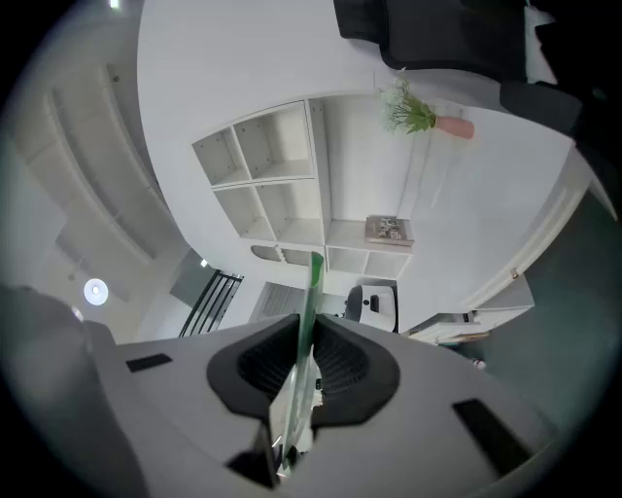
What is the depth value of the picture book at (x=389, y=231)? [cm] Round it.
about 80 centimeters
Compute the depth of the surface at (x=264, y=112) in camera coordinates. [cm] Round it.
about 40 centimeters
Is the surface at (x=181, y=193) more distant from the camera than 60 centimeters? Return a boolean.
true
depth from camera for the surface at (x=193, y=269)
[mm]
about 3091 millimeters
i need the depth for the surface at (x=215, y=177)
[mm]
about 719 millimeters
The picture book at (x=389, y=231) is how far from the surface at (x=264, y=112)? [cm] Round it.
about 83 centimeters
